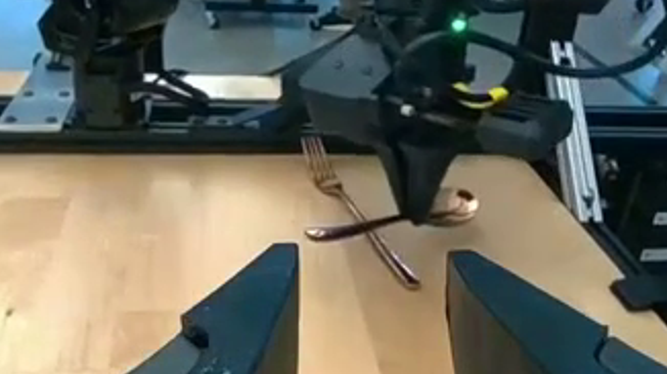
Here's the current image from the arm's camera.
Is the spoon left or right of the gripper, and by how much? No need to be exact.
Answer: Right 0.09 meters.
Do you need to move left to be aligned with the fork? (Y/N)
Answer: Y.
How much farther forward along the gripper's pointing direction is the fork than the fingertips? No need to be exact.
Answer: 0.40 meters.
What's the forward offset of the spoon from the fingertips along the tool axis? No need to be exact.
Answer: 0.38 meters.
